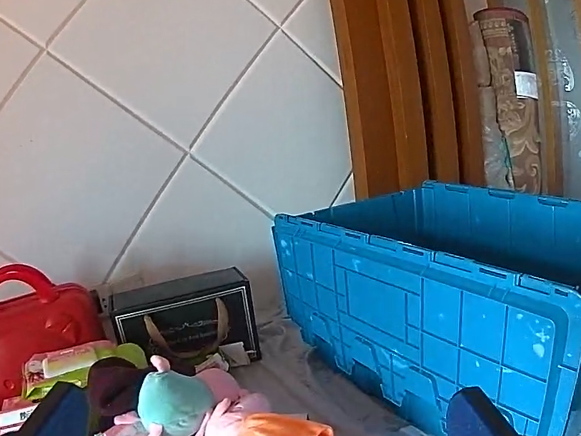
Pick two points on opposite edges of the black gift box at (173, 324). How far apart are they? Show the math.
Actual size ≈ 27.5 cm
Edges: (116, 334), (253, 312)
Apparent size = √((253 - 116)² + (334 - 312)²) = 139 px
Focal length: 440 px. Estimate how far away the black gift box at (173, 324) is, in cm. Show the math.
Depth = focal length · actual size / apparent size = 440 · 27.5 / 139 = 87.1 cm
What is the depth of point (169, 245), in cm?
103.1
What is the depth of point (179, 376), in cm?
58.8
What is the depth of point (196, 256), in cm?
106.8
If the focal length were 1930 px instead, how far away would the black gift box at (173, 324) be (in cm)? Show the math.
Depth = focal length · actual size / apparent size = 1930 · 27.5 / 139 = 381.8 cm
